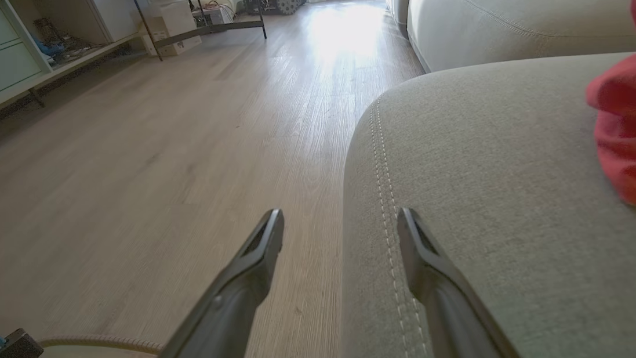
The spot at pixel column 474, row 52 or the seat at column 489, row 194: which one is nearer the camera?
seat at column 489, row 194

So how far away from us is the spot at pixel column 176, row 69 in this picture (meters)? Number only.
1.672

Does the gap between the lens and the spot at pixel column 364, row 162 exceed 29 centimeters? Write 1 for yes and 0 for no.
0

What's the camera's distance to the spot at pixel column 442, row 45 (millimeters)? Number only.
745

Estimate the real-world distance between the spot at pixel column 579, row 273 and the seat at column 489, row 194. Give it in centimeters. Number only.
5.2

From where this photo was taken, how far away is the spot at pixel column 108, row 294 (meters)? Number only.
0.558

